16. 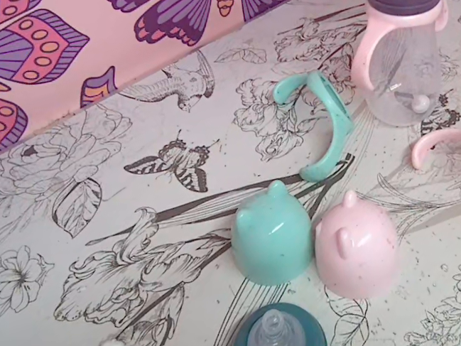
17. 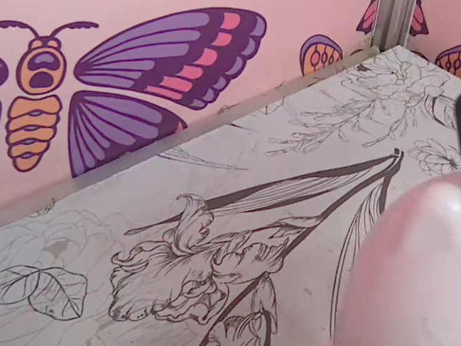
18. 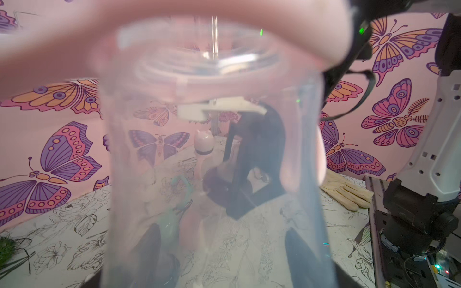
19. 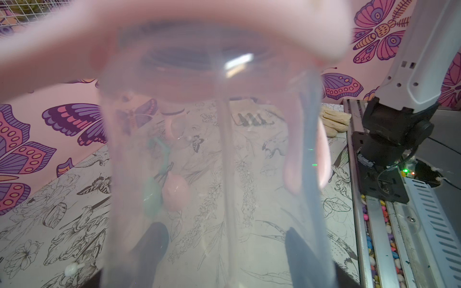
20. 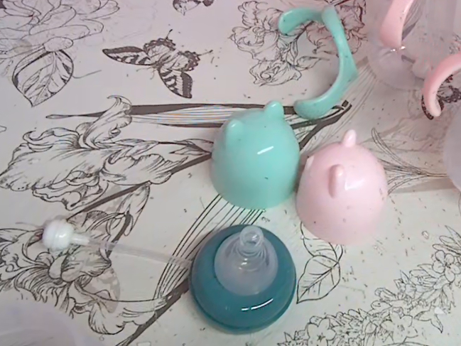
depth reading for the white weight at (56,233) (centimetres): 34.0
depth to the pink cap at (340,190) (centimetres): 32.3
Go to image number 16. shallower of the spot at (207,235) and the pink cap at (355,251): pink cap at (355,251)
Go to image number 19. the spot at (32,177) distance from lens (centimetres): 44.3
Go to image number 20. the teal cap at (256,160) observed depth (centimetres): 34.4
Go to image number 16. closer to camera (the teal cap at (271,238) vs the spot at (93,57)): teal cap at (271,238)
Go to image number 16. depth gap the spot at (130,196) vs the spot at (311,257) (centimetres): 11.7
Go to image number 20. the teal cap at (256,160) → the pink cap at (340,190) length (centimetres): 6.3
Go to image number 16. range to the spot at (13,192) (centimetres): 54.0
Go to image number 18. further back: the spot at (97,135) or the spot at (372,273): spot at (97,135)
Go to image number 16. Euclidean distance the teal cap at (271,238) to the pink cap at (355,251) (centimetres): 6.5
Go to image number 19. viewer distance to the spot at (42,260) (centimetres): 29.9
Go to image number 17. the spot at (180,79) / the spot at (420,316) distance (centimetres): 35.6
